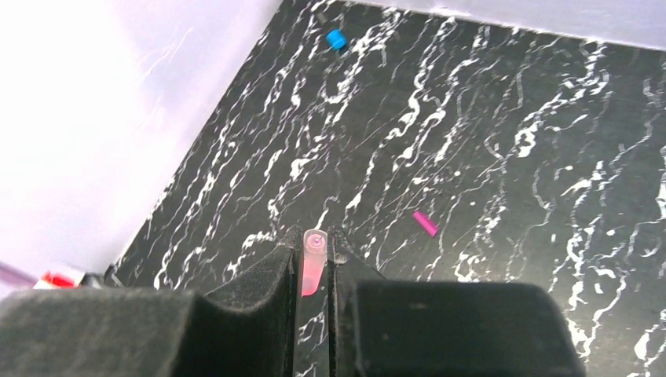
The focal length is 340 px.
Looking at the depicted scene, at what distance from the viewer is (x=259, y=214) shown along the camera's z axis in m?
0.58

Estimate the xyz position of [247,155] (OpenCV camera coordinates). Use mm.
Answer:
(-161, -69, 637)

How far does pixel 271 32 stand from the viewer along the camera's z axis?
726mm

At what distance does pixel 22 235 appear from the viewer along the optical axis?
1.841 ft

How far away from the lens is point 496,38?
0.53 meters

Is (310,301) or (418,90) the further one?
(418,90)

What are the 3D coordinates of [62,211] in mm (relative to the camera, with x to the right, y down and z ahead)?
(-479, 35, 595)

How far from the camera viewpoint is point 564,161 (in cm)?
43.9

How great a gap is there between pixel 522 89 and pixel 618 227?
22.1 cm

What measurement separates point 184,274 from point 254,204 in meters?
0.18

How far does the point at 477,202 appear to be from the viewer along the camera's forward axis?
1.516 ft

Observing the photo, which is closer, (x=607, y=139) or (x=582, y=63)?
(x=607, y=139)

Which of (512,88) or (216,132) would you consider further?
(216,132)

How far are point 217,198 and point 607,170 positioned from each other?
23.40 inches

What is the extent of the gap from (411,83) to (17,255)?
2.361 feet

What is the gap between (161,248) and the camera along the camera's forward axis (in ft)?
2.10

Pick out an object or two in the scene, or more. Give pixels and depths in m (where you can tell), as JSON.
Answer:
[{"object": "magenta cap", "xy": [425, 223], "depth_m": 0.470}, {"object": "pale pink cap", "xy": [313, 263]}]

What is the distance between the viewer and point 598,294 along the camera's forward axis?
382 millimetres
